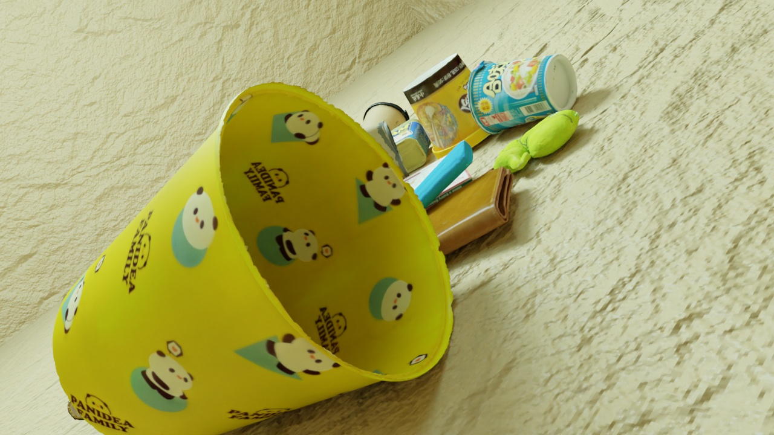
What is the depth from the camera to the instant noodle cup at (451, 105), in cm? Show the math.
Edge pixels: (433, 67), (472, 147)
Actual size across the view ≈ 12.9 cm
Size in pixels = √((472 − 433)² + (147 − 67)²) = 89 px
Focal length ≈ 550 px
Depth = focal length × actual size ÷ size in pixels = 550 × 12.9 ÷ 89 = 79.7 cm
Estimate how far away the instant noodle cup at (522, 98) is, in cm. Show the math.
Edge pixels: (467, 99), (577, 88)
Actual size across the view ≈ 14.0 cm
Size in pixels = √((577 − 467)² + (99 − 88)²) = 111 px
Depth = focal length × actual size ÷ size in pixels = 550 × 14.0 ÷ 111 = 69.4 cm
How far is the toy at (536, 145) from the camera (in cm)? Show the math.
Edge pixels: (494, 169), (575, 111)
Actual size across the view ≈ 10.9 cm
Size in pixels = √((575 − 494)² + (169 − 111)²) = 100 px
Depth = focal length × actual size ÷ size in pixels = 550 × 10.9 ÷ 100 = 60.0 cm
